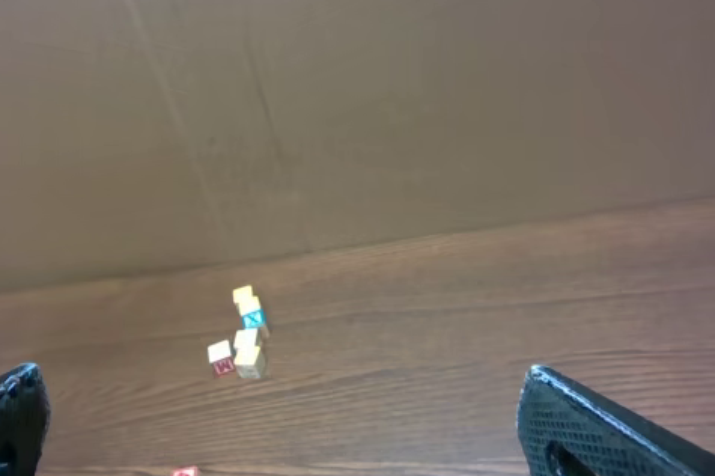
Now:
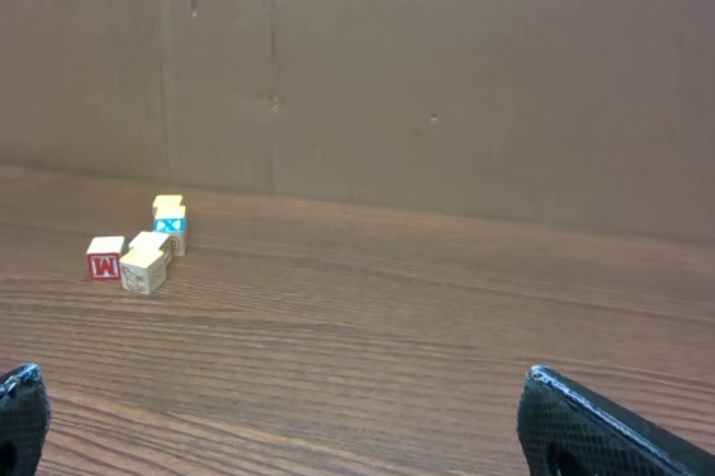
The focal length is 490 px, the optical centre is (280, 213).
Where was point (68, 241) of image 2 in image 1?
[187, 344]
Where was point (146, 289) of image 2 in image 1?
[257, 375]
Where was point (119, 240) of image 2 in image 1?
[226, 343]
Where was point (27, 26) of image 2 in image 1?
[90, 185]
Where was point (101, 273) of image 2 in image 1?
[222, 370]
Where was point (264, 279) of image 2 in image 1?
[330, 341]
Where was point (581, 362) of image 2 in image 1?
[552, 355]
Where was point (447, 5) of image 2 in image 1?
[402, 99]
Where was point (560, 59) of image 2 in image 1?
[499, 113]
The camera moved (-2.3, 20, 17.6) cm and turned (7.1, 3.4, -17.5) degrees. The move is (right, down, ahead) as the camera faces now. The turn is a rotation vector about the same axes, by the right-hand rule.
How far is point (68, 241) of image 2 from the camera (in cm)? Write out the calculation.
Same point in image 1: (187, 344)
Lens distortion: small
Without the rotation = (187, 344) rotated by (-7.1, -3.4, 17.5) degrees = (106, 372)
Parallax in y = 372 - 241 = 131 px
Pixels from centre = 372 - 213 = 159 px
Depth = (focal length * move down - pixels from centre * move ahead) / parallax = (490 * 20 - 159 * 17.6) / 131 = (9800 - 2798.4) / 131 = 7001.6 / 131 = 53.4 cm
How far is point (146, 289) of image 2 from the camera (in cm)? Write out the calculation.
Same point in image 1: (257, 375)
Lens distortion: small
Without the rotation = (257, 375) rotated by (-7.1, -3.4, 17.5) degrees = (166, 426)
Parallax in y = 426 - 289 = 137 px
Pixels from centre = 426 - 213 = 213 px
Depth = (focal length * move down - pixels from centre * move ahead) / parallax = (490 * 20 - 213 * 17.6) / 137 = (9800 - 3748.8) / 137 = 6051.2 / 137 = 44.2 cm
